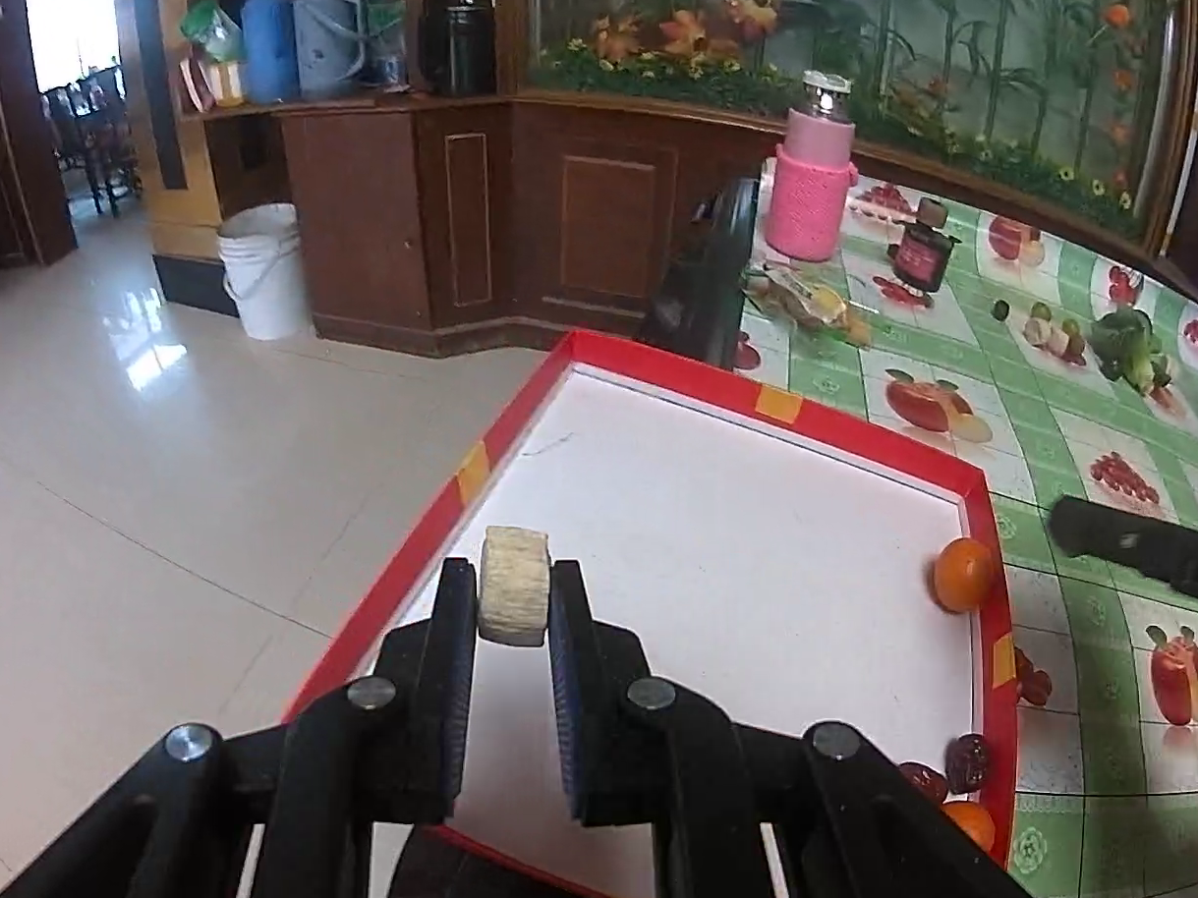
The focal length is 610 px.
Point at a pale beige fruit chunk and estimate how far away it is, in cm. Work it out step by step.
Location: (515, 587)
Edge pixels: (509, 646), (517, 528)
Size in the image = sqrt((517 - 509)^2 + (646 - 528)^2) = 118 px
True size: about 2.4 cm
Distance from the camera = focal length * true size / size in the image = 610 * 2.4 / 118 = 12.4 cm
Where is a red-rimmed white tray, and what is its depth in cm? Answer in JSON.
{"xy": [714, 385], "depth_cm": 32.0}
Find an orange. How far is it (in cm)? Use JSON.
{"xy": [962, 574], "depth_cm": 21.5}
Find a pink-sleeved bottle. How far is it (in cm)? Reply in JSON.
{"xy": [813, 189], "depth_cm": 48.5}
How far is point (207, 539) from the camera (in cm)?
120.3
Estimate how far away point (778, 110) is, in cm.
117.3
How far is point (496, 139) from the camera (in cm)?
138.1
